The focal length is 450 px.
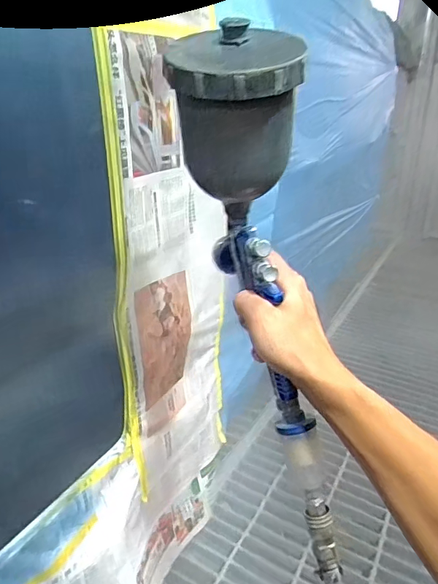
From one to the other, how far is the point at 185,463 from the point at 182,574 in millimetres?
243

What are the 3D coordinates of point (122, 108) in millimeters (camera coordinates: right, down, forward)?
(-113, -214, 520)

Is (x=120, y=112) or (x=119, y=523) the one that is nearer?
(x=120, y=112)

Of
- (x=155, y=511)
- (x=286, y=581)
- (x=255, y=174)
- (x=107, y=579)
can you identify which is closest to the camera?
(x=255, y=174)

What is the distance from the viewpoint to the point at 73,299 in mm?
572

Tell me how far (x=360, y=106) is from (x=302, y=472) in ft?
4.837

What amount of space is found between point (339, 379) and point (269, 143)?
0.190 meters

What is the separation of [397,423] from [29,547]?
1.549ft

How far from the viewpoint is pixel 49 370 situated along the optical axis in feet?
1.846

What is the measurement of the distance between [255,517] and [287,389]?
30.79 inches

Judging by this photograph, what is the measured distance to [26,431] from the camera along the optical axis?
0.544 metres

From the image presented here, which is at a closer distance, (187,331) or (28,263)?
(28,263)

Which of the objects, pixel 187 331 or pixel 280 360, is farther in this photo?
pixel 187 331

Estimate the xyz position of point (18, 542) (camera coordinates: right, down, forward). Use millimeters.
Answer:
(-242, 302, 538)

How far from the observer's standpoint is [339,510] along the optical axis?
1002mm

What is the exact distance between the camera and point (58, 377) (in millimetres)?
564

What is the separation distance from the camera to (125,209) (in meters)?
0.556

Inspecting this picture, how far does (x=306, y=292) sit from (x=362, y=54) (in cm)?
141.4

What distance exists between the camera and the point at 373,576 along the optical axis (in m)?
0.939

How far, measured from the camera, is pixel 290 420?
1.305ft

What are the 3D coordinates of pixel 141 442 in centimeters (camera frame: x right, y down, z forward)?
(-12.3, 24.0, 71.4)

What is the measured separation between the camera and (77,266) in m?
0.567

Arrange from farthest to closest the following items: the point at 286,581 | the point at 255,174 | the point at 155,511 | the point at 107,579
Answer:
the point at 286,581, the point at 155,511, the point at 107,579, the point at 255,174
